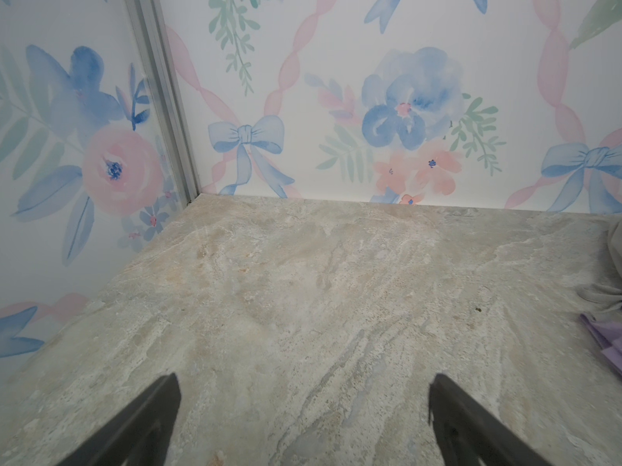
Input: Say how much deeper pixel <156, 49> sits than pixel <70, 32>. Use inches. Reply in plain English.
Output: Relative to the camera, pixel <156, 49> is deeper than pixel <70, 32> by 4.0 inches.
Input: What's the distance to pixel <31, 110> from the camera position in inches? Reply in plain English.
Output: The z-distance from the camera to pixel <31, 110> is 10.3 inches.
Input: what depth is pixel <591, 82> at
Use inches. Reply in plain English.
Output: The distance from the camera to pixel <591, 82> is 15.0 inches.
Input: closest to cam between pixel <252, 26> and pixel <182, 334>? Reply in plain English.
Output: In this photo, of pixel <252, 26> and pixel <182, 334>, the one closer to the camera is pixel <182, 334>.
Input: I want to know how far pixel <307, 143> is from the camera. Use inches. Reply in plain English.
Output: The estimated depth of pixel <307, 143> from the camera is 18.4 inches.
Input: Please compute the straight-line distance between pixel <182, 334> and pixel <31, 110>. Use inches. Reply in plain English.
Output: The straight-line distance between pixel <182, 334> and pixel <31, 110> is 10.5 inches.
